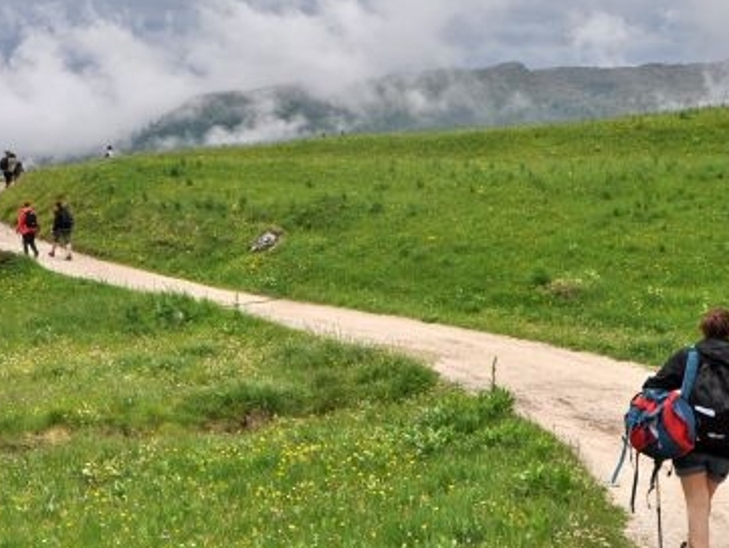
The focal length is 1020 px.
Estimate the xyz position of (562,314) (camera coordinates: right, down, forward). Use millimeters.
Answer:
(5756, 1175, 29295)

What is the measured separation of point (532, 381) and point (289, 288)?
1520 cm

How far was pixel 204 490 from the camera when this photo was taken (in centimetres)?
1434

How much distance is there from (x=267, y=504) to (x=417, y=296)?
19662mm

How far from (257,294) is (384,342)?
10.5 metres

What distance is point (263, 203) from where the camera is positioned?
142 feet

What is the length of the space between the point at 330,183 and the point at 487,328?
20.8 meters

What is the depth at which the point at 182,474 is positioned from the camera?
1552 cm

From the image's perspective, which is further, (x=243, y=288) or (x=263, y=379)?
(x=243, y=288)

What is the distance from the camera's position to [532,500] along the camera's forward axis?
482 inches

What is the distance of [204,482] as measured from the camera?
14957 millimetres

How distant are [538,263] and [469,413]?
16957 millimetres

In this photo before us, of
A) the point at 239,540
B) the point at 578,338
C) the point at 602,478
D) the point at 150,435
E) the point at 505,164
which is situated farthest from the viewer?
the point at 505,164

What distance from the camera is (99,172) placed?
52.1m

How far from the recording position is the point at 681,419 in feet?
32.8

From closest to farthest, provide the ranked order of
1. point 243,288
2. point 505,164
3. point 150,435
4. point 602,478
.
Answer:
point 602,478
point 150,435
point 243,288
point 505,164

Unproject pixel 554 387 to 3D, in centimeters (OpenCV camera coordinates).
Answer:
(390, 232, 2067)

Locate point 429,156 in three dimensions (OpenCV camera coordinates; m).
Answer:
(3.71, -6.67, 58.22)

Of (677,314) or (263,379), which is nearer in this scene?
(263,379)

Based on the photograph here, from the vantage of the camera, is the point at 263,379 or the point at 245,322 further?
the point at 245,322

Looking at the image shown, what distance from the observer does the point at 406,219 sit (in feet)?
129

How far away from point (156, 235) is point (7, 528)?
30.7 meters

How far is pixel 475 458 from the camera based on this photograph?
14780mm
